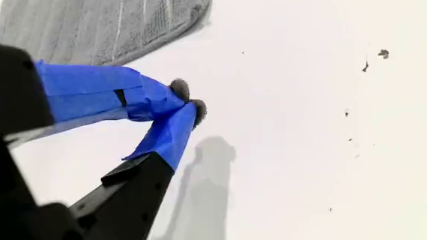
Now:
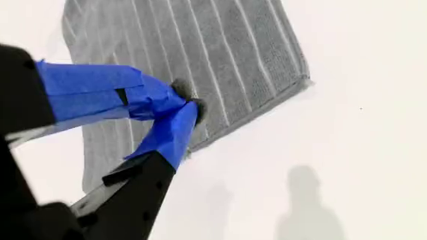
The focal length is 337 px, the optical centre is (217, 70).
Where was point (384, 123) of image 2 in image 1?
[261, 71]
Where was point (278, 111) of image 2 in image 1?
[166, 48]
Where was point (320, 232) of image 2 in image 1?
hidden
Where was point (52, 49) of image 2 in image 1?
out of view
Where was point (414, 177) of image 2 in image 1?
[270, 133]
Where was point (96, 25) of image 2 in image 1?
out of view
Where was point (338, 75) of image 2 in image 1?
[236, 17]
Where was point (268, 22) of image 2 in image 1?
out of view
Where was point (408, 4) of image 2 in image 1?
out of view
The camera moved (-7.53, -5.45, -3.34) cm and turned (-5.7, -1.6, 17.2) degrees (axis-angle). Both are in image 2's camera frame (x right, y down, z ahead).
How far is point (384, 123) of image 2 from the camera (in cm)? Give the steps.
Match in image 1: (261, 71)
Lens distortion: small
With the camera's turn undone = (261, 71) rotated by (5.7, 1.6, -17.2) degrees = (264, 23)
Shift in x = 264 - 384 = -120 px
Pixels from centre = 264 - 217 = 47 px
Depth = (focal length * move right - pixels from centre * move ahead) / shift = (337 * (-7.53) - 47 * (-3.34)) / (-120) = (-2537.61 - (-156.98)) / (-120) = -2380.63 / (-120) = 19.8 cm
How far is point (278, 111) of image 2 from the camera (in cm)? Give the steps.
Match in image 1: (166, 48)
Lens distortion: small
With the camera's turn undone = (166, 48) rotated by (5.7, 1.6, -17.2) degrees = (166, 30)
Shift in x = 166 - 278 = -112 px
Pixels from centre = 166 - 217 = -51 px
Depth = (focal length * move right - pixels from centre * move ahead) / shift = (337 * (-7.53) - (-51) * (-3.34)) / (-112) = (-2537.61 - 170.34) / (-112) = -2707.95 / (-112) = 24.2 cm
